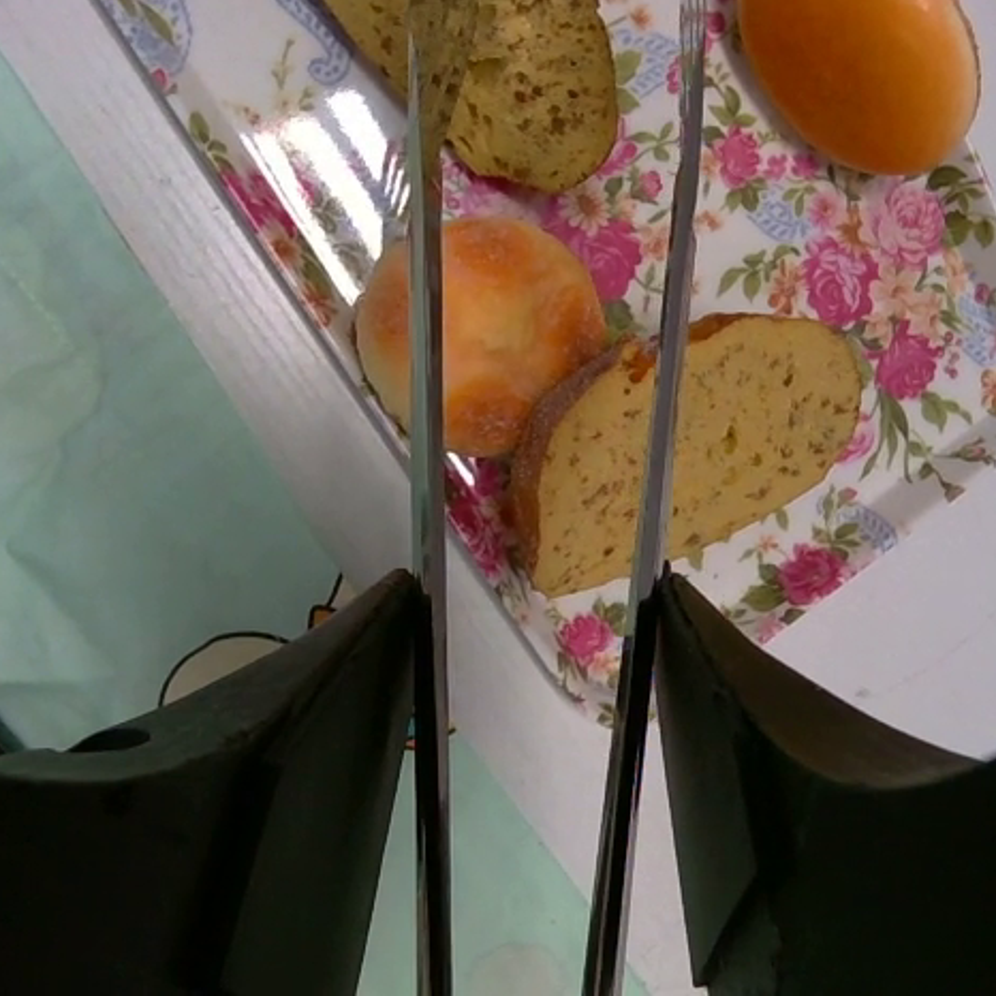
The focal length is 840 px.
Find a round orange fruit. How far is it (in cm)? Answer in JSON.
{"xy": [860, 54], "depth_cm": 23.4}
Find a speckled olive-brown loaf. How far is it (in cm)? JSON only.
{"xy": [505, 54], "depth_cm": 21.5}
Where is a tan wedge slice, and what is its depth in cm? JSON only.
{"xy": [721, 430], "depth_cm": 23.2}
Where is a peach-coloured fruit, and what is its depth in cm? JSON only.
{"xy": [499, 323], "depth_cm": 21.6}
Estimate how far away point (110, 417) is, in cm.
22.8
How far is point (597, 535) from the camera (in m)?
0.23
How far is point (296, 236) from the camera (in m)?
0.23
